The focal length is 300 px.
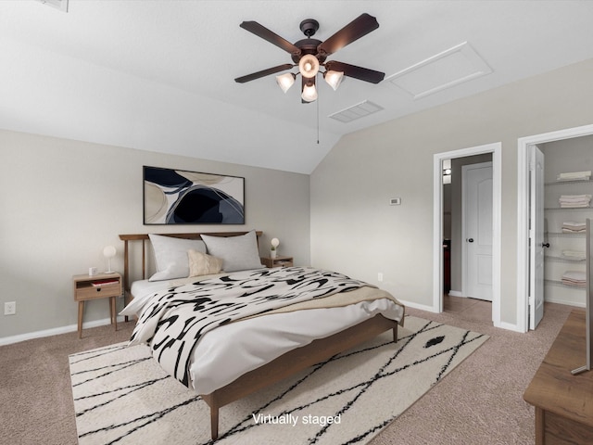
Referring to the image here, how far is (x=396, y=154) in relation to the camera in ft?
14.0

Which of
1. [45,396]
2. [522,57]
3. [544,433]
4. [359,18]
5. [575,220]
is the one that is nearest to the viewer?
[544,433]

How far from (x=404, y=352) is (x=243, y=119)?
3.34m

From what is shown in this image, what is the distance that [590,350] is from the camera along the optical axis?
1.11 metres

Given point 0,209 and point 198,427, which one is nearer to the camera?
point 198,427

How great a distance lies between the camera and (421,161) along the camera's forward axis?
13.1 ft

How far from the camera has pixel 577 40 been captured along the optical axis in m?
2.46

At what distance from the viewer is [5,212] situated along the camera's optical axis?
294 centimetres

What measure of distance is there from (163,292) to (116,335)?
1.07 metres

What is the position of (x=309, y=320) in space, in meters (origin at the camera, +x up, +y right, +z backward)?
(-0.68, 0.09, -2.06)

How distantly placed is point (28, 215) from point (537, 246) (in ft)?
18.1

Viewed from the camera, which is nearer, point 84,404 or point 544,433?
point 544,433

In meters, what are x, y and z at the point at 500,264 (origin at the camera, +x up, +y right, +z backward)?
(-0.47, 2.29, -3.30)

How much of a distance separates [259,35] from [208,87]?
158cm

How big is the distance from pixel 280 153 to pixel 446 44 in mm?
2852

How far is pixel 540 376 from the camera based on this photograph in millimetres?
1117

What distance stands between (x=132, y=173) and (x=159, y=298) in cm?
194

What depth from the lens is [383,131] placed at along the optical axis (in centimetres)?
441

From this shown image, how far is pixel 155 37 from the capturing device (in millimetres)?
2332

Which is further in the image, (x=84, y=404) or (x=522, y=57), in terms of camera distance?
(x=522, y=57)

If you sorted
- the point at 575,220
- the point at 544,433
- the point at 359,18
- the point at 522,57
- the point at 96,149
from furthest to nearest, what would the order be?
1. the point at 575,220
2. the point at 96,149
3. the point at 522,57
4. the point at 359,18
5. the point at 544,433

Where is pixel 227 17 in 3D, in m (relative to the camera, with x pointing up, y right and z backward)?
(1.47, -0.49, -2.11)

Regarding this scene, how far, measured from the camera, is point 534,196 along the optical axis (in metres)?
3.14
